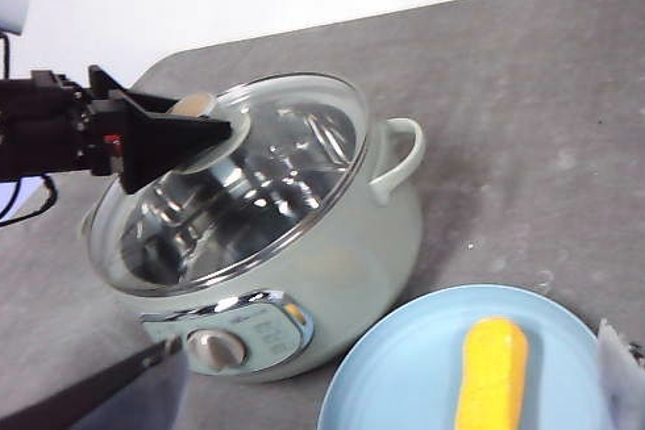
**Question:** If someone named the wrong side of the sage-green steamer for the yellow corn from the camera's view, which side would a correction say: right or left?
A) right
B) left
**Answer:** A)

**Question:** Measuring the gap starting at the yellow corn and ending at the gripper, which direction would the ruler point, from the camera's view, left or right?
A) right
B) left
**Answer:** B)

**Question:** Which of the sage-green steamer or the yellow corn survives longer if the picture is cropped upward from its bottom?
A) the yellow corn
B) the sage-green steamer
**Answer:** B)

